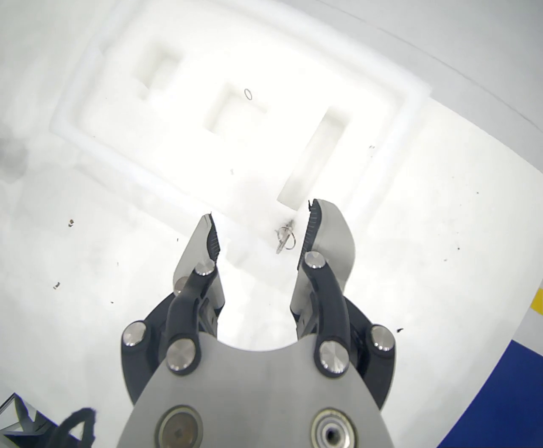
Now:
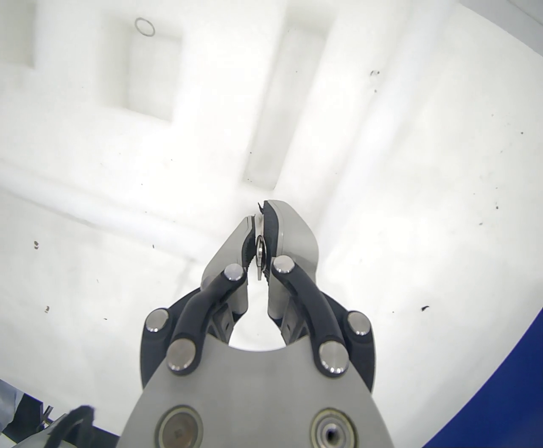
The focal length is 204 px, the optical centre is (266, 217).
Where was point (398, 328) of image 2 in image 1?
hidden
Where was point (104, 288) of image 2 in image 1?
[121, 272]
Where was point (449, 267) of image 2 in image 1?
[420, 294]
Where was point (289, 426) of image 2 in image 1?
on the gripper
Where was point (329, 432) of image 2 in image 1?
on the gripper
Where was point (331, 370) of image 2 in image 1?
on the gripper
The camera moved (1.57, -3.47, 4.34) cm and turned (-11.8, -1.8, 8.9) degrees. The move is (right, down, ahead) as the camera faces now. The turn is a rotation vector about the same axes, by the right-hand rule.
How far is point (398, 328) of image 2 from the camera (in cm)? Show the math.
Same point in image 1: hidden, so can't triangulate
Estimated depth ≈ 20.1 cm
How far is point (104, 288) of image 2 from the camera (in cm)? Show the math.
Same point in image 1: (121, 272)
Lens distortion: too large to triangulate
Estimated depth ≈ 20.6 cm
